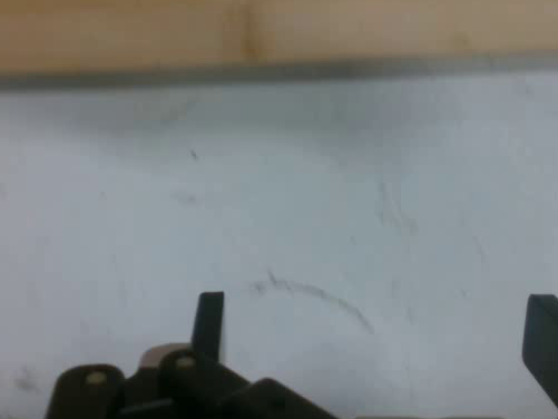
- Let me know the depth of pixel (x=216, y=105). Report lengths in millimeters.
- roughly 286 mm
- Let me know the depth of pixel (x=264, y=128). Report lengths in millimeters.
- roughly 286 mm
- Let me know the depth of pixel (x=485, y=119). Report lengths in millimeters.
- roughly 288 mm
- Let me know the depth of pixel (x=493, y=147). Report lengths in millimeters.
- roughly 288 mm
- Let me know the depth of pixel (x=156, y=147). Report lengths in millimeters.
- roughly 284 mm
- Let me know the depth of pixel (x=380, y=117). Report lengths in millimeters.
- roughly 287 mm
